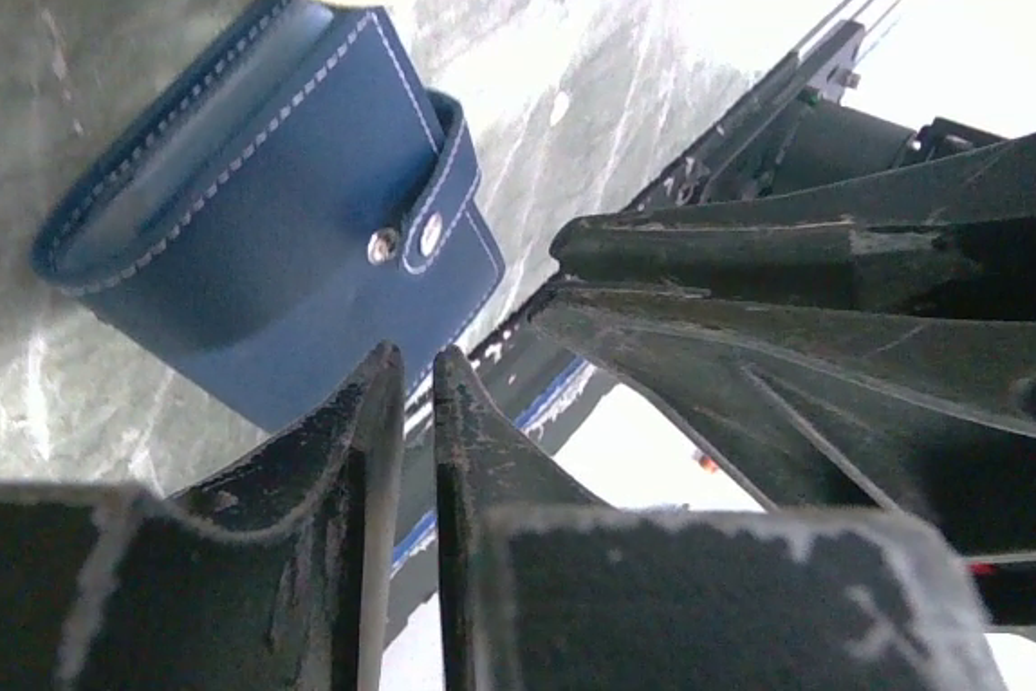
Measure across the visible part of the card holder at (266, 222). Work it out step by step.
Real span ≈ 7.7 cm
Edge pixels: (170, 364), (431, 91)
Apparent span = sqrt((431 - 170)^2 + (364 - 91)^2) = 378 px
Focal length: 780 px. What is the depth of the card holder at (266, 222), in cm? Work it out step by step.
Distance from the camera = focal length * real span / apparent span = 780 * 7.7 / 378 = 15.9 cm
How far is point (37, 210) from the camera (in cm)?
12.8
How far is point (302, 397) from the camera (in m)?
0.182
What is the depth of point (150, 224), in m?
0.136
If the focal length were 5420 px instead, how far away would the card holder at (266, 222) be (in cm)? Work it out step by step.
Distance from the camera = focal length * real span / apparent span = 5420 * 7.7 / 378 = 110.4 cm
